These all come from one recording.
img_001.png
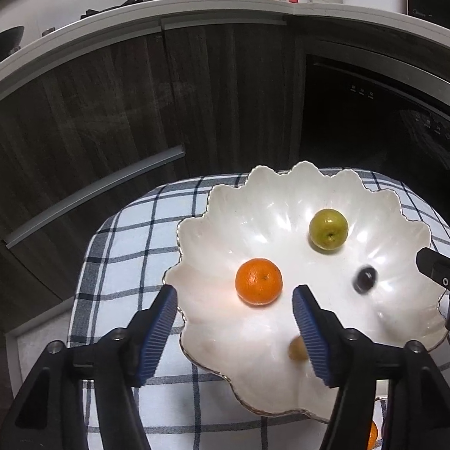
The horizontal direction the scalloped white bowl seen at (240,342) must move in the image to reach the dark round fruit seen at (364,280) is right.
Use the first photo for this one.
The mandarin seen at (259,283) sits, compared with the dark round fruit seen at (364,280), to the left in the photo.
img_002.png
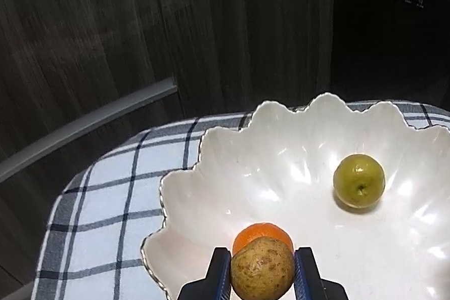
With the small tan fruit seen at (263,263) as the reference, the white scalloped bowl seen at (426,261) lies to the right in the picture.
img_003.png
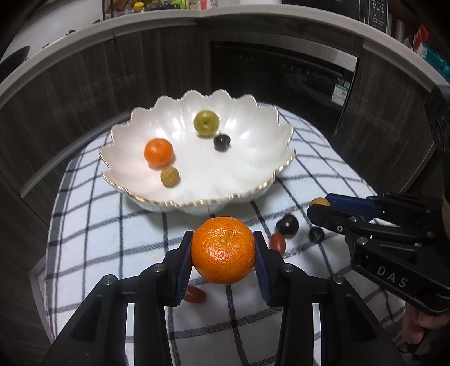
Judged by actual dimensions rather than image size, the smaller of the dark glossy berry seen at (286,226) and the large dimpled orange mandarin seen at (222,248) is the dark glossy berry.
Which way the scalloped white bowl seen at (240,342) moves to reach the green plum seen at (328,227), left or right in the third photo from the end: right.
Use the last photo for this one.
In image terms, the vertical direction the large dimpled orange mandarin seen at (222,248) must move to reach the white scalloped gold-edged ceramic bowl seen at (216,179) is up.
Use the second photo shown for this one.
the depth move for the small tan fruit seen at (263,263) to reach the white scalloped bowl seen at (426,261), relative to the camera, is farther
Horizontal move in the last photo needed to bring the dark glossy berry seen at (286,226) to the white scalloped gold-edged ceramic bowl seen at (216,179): left.
